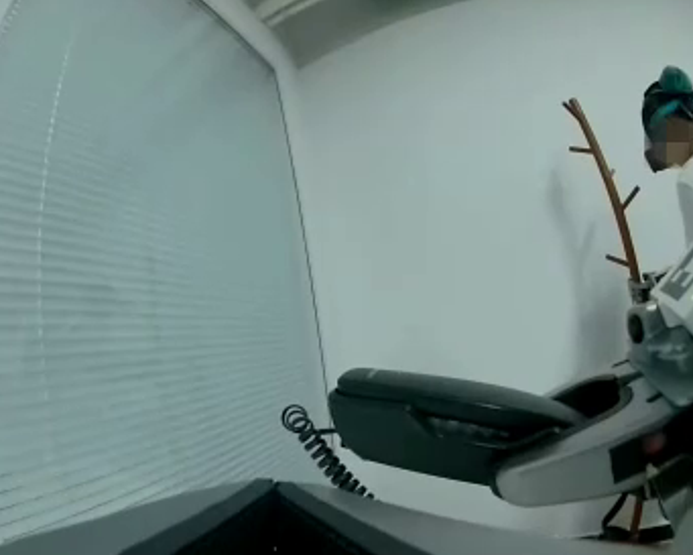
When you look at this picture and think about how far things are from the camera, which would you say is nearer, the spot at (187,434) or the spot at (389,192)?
The spot at (187,434)

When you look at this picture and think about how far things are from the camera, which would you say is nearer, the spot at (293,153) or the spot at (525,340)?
The spot at (525,340)

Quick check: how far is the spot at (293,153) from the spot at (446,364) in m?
1.006 metres

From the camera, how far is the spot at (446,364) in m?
1.059 metres

